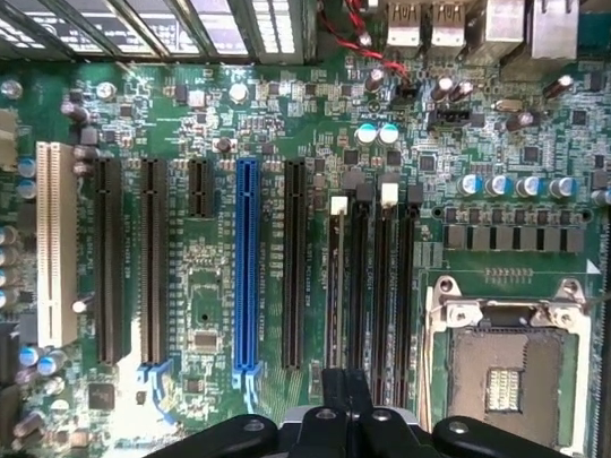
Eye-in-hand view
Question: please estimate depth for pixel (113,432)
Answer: Depth: 200 millimetres.

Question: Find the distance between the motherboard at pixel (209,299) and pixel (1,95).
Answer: My estimate is 128 millimetres.

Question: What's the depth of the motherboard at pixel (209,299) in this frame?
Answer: The camera is 199 millimetres from the motherboard at pixel (209,299).

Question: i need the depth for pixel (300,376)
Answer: Somewhere near 198 millimetres.

